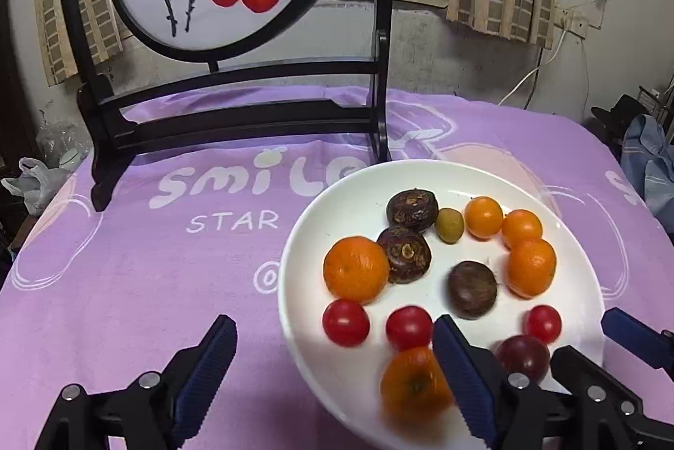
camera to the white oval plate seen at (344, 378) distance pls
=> 166 millimeters
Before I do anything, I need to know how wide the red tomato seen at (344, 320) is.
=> 28 millimeters
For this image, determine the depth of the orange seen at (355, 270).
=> 186 millimeters
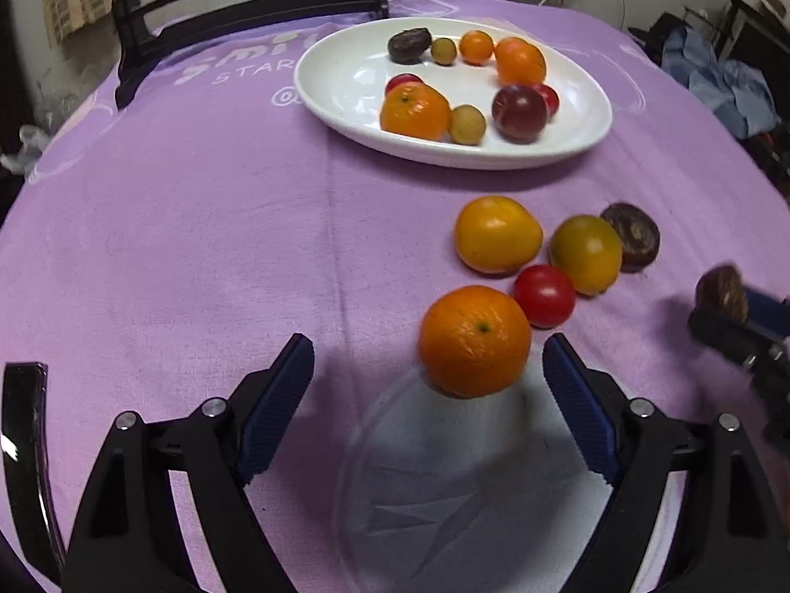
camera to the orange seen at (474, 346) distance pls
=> 115 millimeters
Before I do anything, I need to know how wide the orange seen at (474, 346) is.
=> 42 millimeters
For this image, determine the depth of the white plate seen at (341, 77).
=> 259 millimeters
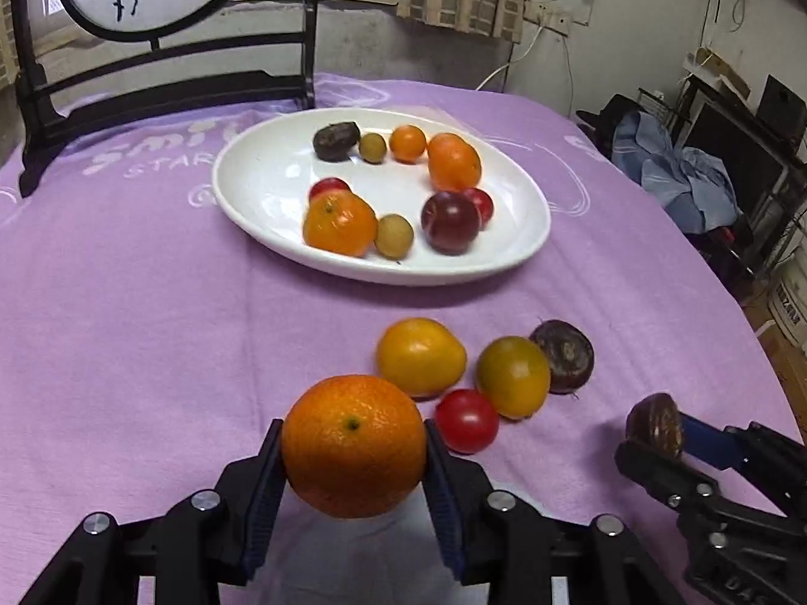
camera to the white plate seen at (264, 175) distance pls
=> 279 millimeters
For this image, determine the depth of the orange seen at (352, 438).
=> 96 millimeters
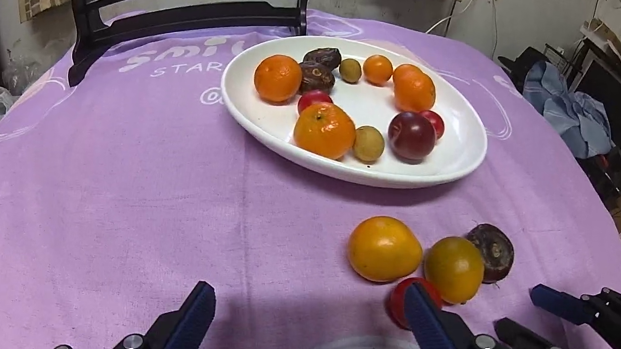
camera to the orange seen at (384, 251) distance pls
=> 138 millimeters
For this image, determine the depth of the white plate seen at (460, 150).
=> 226 millimeters
